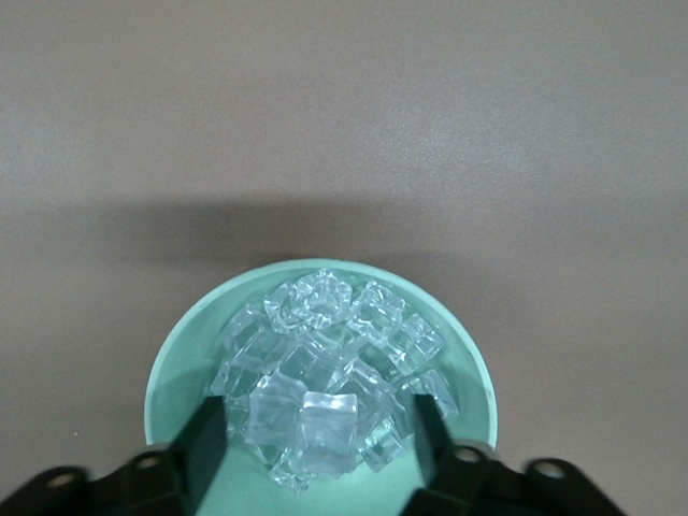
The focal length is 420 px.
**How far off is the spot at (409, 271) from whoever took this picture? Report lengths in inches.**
Around 7.8 inches.

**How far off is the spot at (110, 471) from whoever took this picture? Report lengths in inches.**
Around 8.7 inches.

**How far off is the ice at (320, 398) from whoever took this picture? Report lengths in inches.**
Around 7.1 inches.

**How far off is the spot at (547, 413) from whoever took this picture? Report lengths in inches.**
Around 8.3 inches.

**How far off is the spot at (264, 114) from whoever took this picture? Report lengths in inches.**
Around 7.4 inches.

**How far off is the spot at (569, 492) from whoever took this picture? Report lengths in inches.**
Around 3.7 inches.

